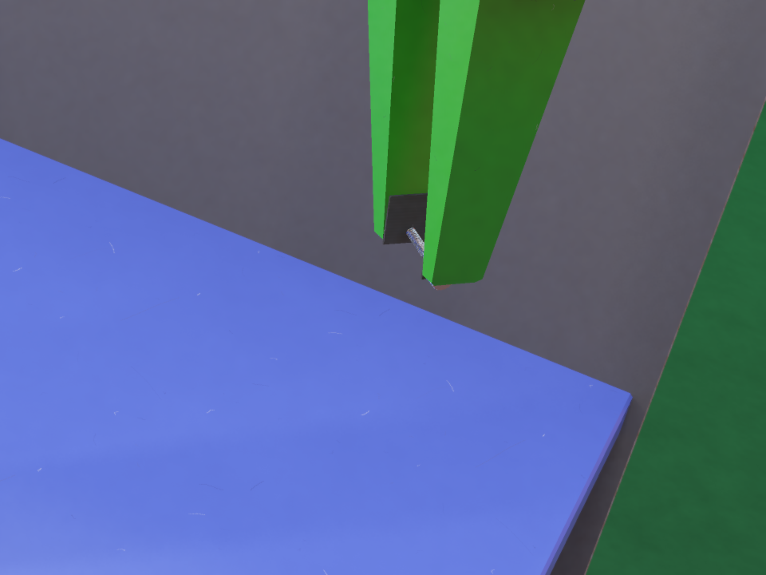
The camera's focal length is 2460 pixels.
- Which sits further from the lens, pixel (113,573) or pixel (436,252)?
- pixel (113,573)
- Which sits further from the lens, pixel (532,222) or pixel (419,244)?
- pixel (532,222)
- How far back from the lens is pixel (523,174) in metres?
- 1.38 metres
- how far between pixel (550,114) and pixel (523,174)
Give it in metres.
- 0.04 metres
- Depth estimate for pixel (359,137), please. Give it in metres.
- 1.40 metres
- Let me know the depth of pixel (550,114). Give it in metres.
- 1.36 metres
